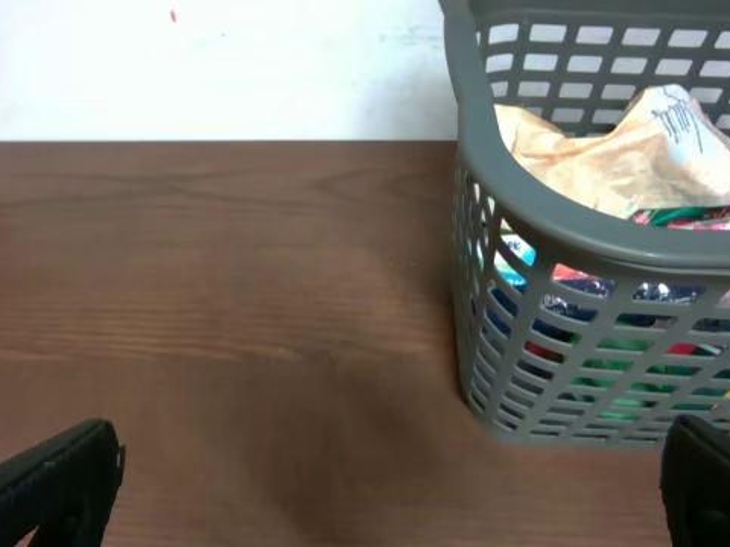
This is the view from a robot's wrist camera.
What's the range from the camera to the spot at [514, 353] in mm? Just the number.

289

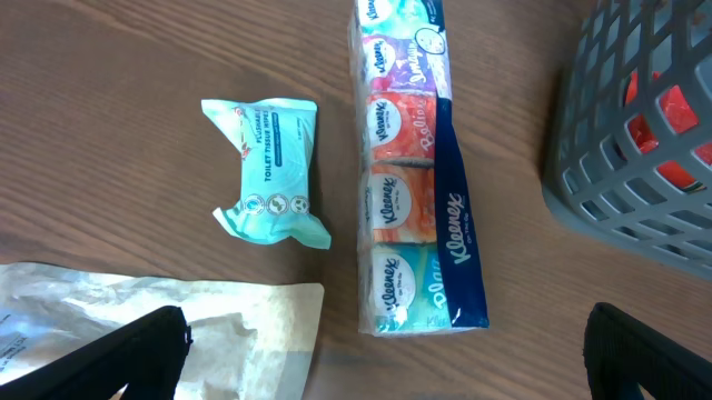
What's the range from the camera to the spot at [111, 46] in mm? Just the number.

313

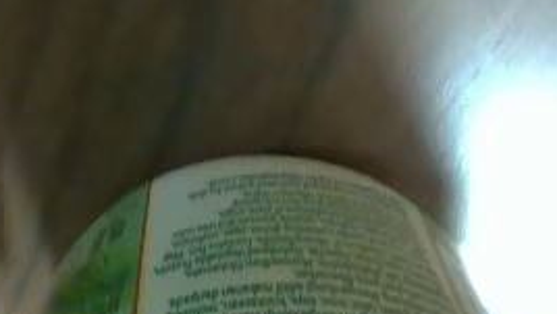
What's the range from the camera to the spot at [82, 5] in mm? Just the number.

92

